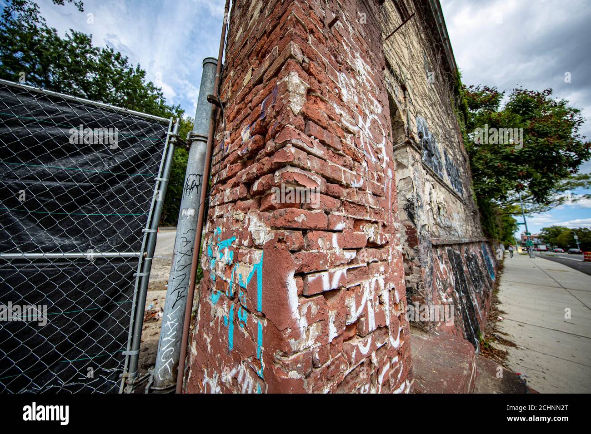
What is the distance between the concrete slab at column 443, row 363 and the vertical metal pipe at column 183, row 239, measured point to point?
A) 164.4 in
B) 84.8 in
B
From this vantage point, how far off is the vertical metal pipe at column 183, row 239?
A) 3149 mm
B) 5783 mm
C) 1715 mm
C
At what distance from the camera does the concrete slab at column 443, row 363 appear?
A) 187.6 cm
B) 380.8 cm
A
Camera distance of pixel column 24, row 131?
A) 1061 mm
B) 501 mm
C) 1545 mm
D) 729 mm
C
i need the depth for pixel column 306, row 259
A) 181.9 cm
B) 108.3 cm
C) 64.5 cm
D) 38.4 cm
B
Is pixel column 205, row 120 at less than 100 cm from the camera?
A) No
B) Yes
A
